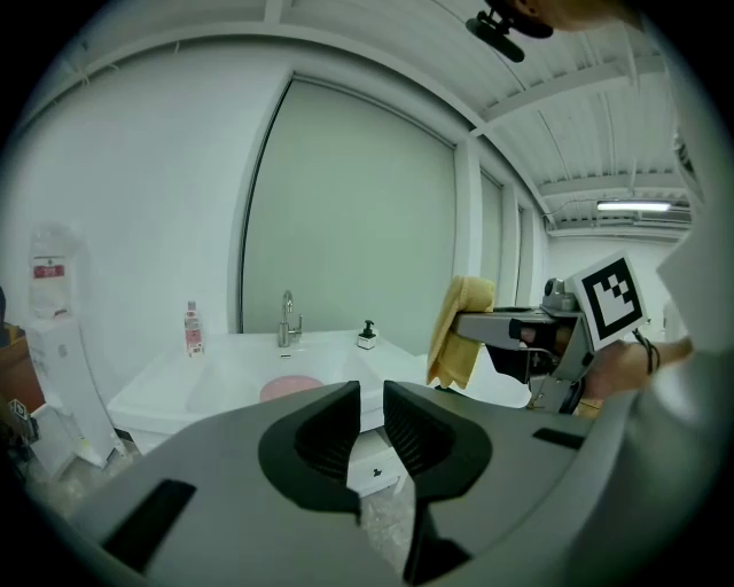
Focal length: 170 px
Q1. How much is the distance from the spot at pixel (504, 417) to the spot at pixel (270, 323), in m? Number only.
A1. 1.046

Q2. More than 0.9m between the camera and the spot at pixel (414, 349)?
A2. Yes

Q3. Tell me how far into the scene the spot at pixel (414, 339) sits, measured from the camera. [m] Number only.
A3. 1.382

